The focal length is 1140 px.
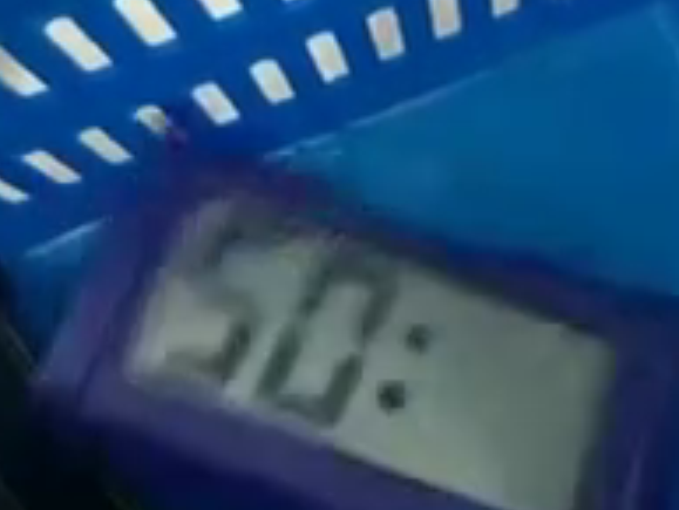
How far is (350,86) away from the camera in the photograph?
13.8 cm

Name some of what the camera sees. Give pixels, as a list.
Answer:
- purple-framed digital display (381, 374)

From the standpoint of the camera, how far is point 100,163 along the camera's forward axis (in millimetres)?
138

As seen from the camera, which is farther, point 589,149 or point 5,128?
point 589,149

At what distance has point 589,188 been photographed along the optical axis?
0.14 meters

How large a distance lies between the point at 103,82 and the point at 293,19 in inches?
0.83

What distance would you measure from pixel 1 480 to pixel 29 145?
0.04 metres

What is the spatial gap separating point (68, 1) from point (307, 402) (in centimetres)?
4.7

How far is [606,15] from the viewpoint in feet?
0.46

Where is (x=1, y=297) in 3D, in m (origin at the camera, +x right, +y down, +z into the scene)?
(-0.042, 0.005, 0.138)

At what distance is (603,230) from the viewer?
142 millimetres

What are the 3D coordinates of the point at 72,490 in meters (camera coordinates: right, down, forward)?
(-0.029, 0.025, 0.121)

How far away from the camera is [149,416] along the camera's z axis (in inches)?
4.71

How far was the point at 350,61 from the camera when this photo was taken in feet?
0.44

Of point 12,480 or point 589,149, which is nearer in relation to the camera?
point 12,480

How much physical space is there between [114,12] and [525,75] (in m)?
0.06

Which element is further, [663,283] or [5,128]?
[663,283]

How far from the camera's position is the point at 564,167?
14.3 centimetres
